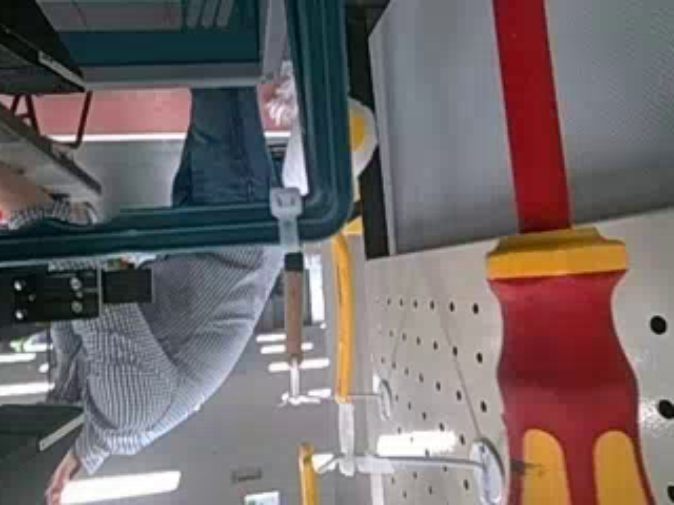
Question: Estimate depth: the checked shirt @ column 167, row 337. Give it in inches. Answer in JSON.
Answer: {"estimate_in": 36.0}

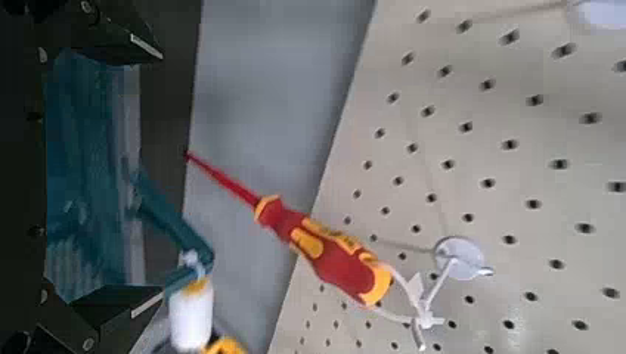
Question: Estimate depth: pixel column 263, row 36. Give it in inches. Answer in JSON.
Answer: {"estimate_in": 13.8}

